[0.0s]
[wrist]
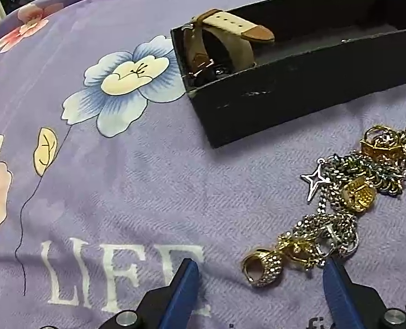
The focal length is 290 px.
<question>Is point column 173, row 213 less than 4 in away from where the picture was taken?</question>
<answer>No.</answer>
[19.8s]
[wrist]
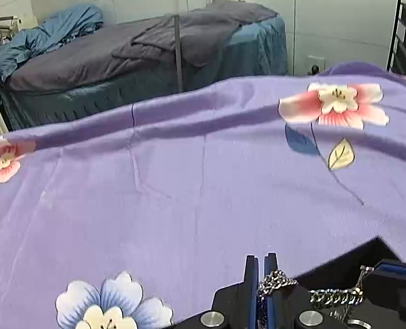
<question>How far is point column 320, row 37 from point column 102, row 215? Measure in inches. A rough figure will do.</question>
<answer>50</answer>
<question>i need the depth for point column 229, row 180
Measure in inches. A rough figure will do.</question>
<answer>13</answer>
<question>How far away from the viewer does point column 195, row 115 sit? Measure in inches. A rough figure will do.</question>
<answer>17</answer>
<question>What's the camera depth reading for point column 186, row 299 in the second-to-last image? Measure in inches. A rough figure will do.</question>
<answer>4</answer>
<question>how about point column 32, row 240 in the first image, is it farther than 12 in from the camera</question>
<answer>No.</answer>
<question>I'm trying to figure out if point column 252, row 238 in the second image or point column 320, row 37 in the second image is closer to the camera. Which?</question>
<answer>point column 252, row 238 in the second image</answer>
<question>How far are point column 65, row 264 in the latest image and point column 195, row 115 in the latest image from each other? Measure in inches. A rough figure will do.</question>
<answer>11</answer>
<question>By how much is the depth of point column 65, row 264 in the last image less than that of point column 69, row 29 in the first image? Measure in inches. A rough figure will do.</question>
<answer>4</answer>
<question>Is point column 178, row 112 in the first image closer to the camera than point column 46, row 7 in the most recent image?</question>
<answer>Yes.</answer>
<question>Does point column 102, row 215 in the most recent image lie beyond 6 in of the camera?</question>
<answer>Yes.</answer>
